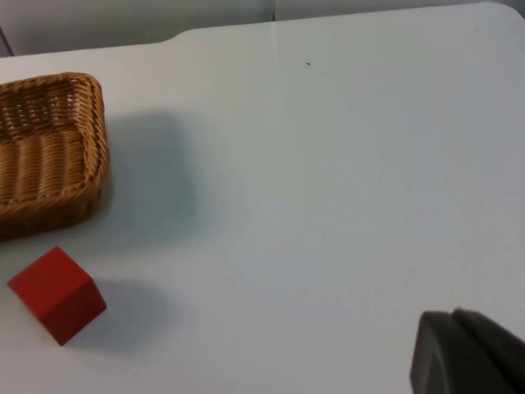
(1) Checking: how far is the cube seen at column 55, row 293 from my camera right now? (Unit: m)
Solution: 0.393
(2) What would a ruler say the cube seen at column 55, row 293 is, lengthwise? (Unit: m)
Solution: 0.068
